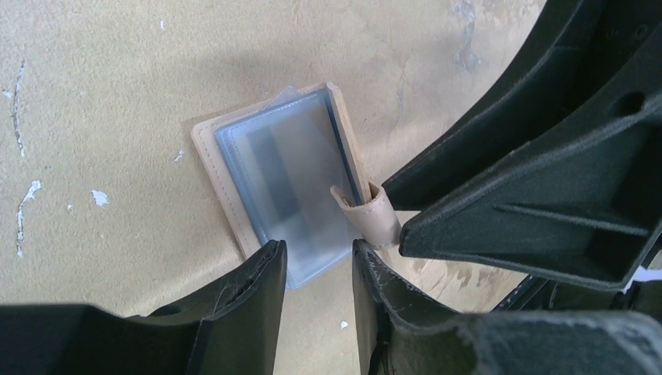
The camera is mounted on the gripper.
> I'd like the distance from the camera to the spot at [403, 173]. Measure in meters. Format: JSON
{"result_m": 0.143}
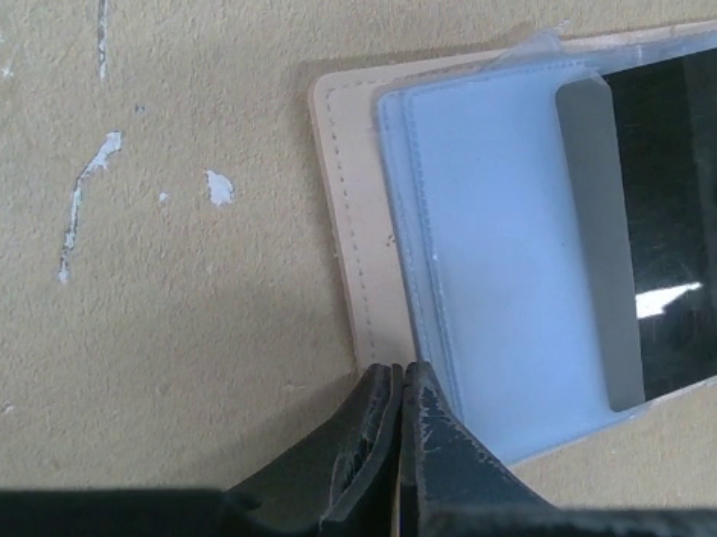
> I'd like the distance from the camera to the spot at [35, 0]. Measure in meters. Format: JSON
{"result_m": 0.124}
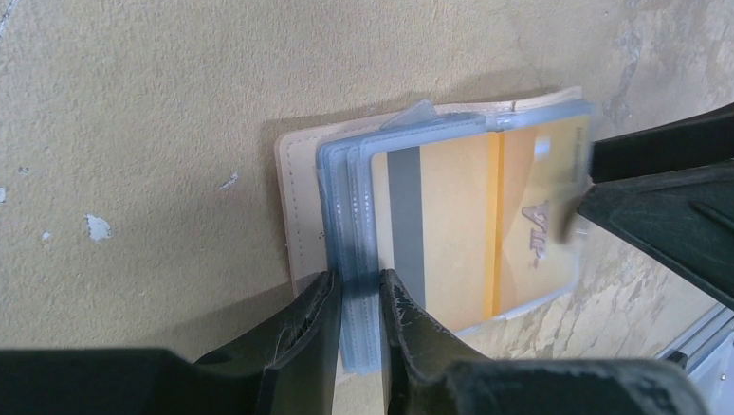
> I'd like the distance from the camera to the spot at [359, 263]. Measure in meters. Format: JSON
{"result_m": 0.149}
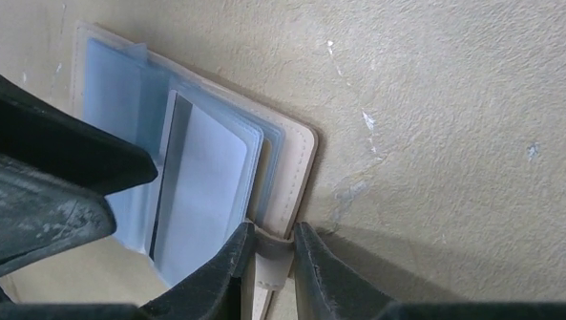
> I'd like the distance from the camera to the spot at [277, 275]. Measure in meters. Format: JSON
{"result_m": 0.154}
